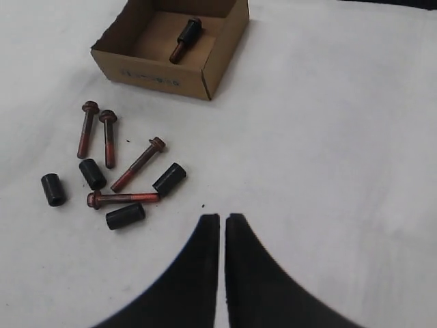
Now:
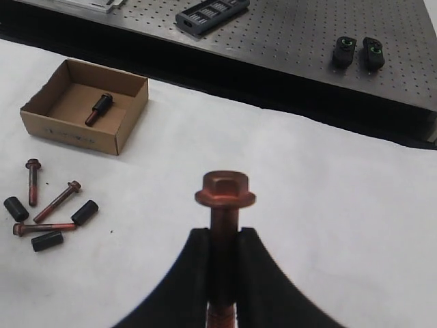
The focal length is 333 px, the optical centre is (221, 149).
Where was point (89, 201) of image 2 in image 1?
[174, 164]
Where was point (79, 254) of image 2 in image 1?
[163, 235]
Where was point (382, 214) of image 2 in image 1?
out of view
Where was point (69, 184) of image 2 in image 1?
[150, 141]
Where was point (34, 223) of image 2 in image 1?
[112, 192]
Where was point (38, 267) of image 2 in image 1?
[116, 250]
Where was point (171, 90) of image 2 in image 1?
[281, 2]
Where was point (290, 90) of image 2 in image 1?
out of view
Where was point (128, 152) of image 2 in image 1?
[223, 94]
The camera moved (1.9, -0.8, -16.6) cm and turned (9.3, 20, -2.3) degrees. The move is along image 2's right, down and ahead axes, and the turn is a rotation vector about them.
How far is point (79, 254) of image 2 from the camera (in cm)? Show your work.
Same point in image 1: (163, 235)
Lens distortion: small
Without the rotation = (163, 235) rotated by (-9.3, -20, 2.3) degrees = (15, 308)
Disparity in x = 15 − 79 = -64 px
Pixels from centre = 15 − 221 = -206 px
Depth = (focal length × move right − pixels from centre × move ahead) / disparity = (333 × 1.9 − (-206) × (-16.6)) / (-64) = (632.7 − 3419.6) / (-64) = -2786.9 / (-64) = 43.5 cm
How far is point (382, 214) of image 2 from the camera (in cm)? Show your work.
Same point in image 1: out of view, so can't triangulate
Estimated depth ≈ 53.8 cm
